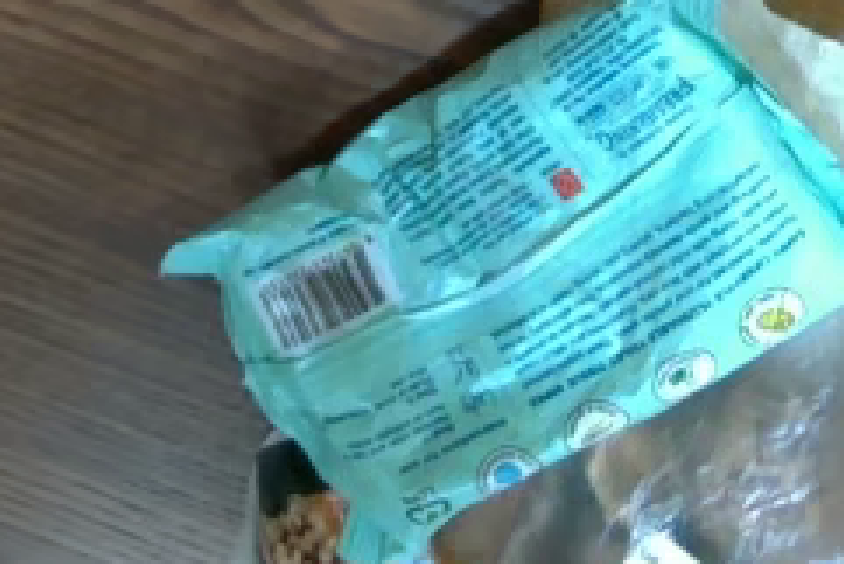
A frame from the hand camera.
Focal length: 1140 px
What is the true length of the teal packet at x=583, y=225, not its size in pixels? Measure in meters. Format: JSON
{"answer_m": 0.12}
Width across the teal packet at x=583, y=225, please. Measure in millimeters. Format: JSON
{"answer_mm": 73}
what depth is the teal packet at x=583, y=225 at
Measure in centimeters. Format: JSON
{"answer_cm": 21}
